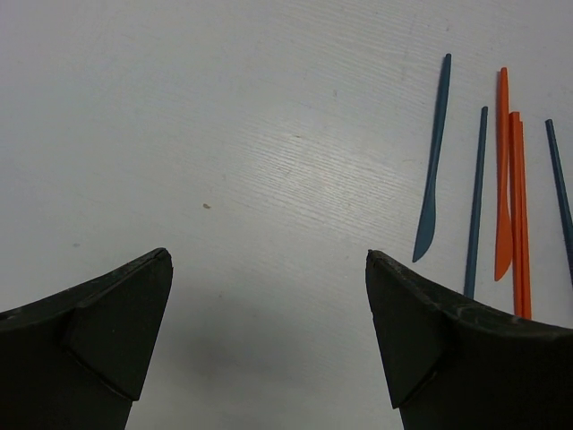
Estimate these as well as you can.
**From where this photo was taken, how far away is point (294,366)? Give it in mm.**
The image puts point (294,366) at a depth of 302 millimeters.

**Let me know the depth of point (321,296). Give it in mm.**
Seen from the camera, point (321,296) lies at a depth of 305 millimeters.

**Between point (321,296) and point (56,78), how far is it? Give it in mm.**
The actual distance between point (56,78) and point (321,296) is close to 310 millimeters.

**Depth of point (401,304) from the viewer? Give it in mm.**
The distance between the lens and point (401,304) is 104 millimeters.

